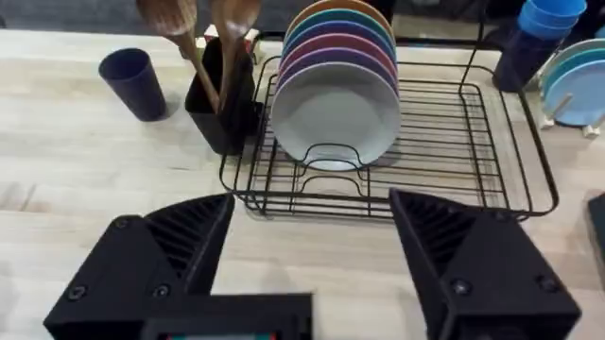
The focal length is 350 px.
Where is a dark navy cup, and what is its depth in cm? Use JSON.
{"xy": [137, 98], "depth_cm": 53.5}
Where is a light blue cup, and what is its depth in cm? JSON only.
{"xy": [555, 13], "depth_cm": 52.6}
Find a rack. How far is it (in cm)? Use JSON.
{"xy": [458, 156], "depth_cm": 53.9}
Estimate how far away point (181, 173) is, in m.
0.533
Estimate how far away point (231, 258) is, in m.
0.461
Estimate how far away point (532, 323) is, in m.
0.107
